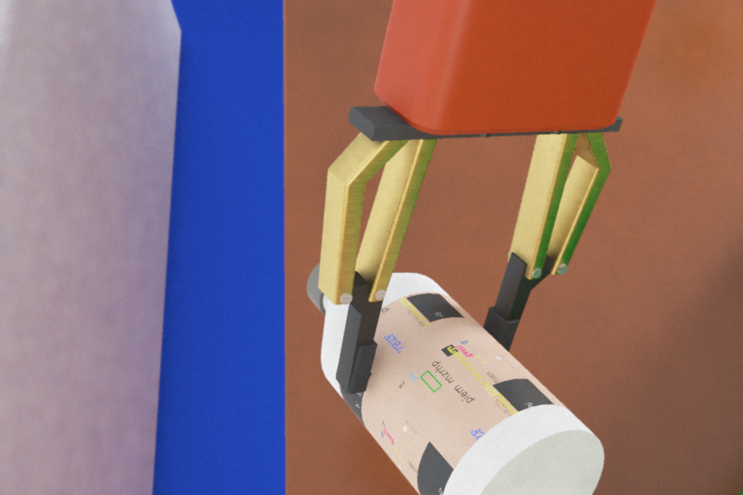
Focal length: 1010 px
Question: From the camera's point of view, which is nearer: pixel <508, 7> or the bottle located at <458, 401>? Use a full sentence.
Answer: Looking at pixel <508, 7> and the bottle located at <458, 401>, the camera sits closer to pixel <508, 7>.

Question: how far past pixel <350, 401> is pixel <526, 326>, depth-wise
[inches] Use a full sentence.
Answer: In this image, pixel <526, 326> is behind pixel <350, 401> by roughly 6.9 inches.

Question: Between pixel <350, 401> and pixel <326, 306>, how far is it? [inches] Use a full sentence.
Answer: Going straight from pixel <326, 306> to pixel <350, 401> covers 2.2 inches.

Question: camera to pixel <554, 237> distance pls
[inches] Use a full sentence.
Answer: Pixel <554, 237> sits 17.0 inches from the camera.

